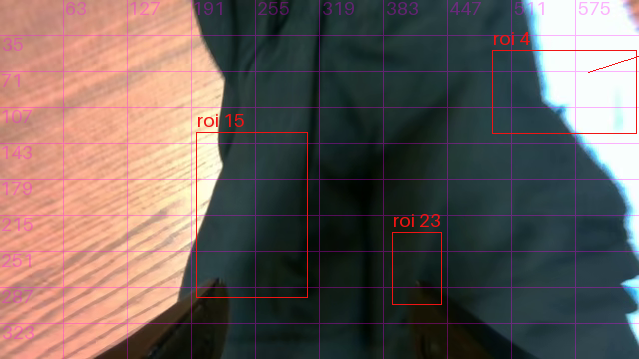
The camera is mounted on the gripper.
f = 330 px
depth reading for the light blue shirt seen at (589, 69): 18 cm
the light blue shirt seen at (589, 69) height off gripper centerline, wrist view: 5 cm up
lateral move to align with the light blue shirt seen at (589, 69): 15 cm to the right
